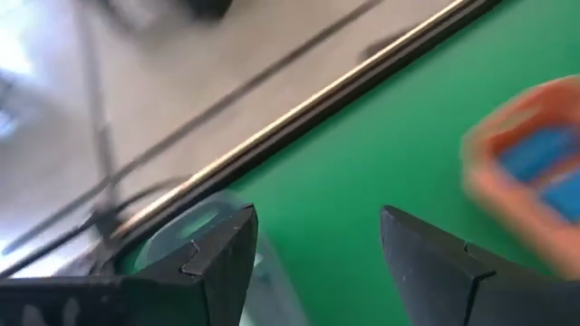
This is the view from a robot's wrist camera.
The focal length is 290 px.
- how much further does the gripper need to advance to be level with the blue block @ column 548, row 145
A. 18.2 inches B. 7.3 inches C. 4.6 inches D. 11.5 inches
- C
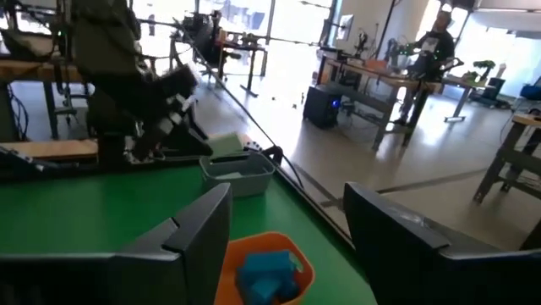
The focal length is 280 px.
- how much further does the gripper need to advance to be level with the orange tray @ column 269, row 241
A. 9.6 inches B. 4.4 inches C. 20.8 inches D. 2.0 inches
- A
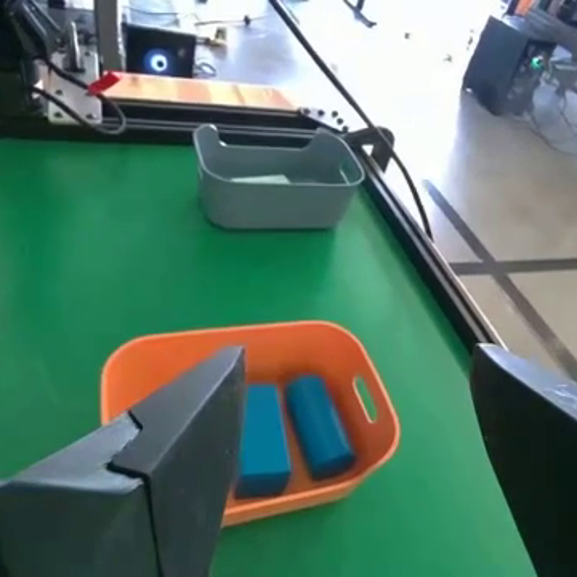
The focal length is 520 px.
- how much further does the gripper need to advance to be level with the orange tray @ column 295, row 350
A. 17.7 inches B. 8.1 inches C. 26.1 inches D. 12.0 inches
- B
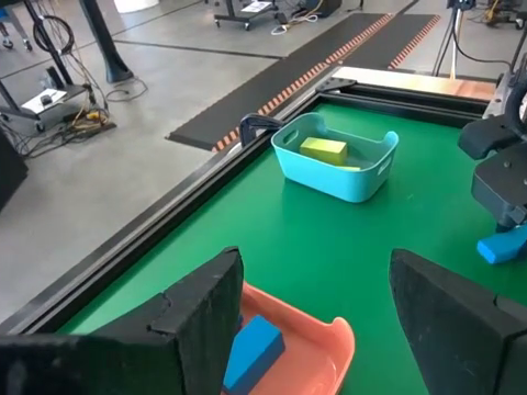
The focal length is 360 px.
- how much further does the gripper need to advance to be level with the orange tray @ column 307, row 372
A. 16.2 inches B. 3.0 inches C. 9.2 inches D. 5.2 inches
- D
